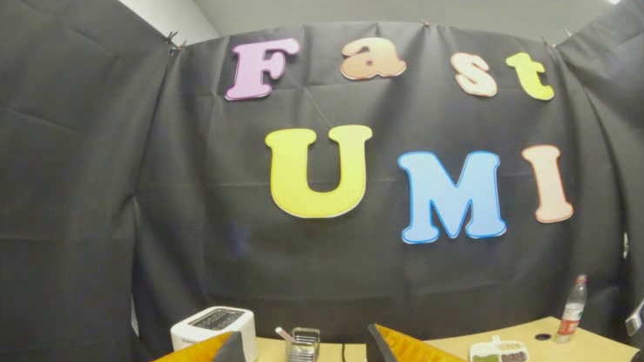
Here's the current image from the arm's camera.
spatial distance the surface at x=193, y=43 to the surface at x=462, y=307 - 177.2 centimeters.
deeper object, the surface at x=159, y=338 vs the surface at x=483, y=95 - The surface at x=483, y=95.
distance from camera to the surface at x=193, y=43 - 117.7 centimeters.
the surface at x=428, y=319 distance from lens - 74.3 centimeters.
